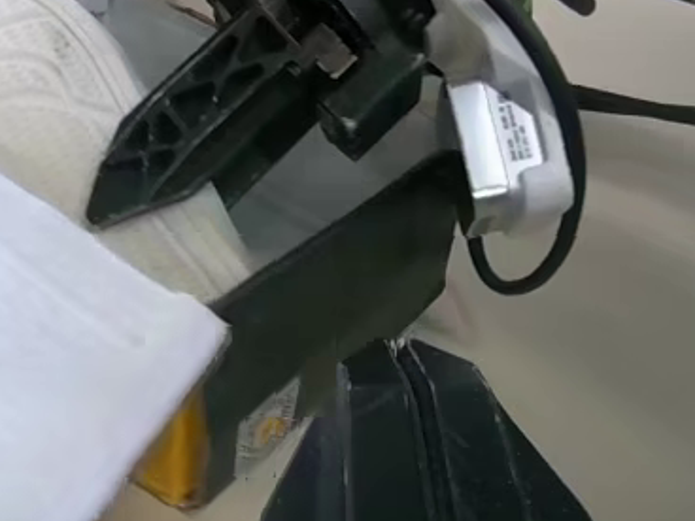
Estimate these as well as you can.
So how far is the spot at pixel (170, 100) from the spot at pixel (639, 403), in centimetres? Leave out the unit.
17.5
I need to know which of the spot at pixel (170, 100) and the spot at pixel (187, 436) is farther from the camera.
spot at pixel (170, 100)
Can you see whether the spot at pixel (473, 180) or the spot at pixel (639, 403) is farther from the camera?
spot at pixel (639, 403)
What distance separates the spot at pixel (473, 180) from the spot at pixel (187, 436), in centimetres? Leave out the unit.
9.2
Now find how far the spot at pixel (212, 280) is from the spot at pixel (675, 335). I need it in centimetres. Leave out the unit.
17.9
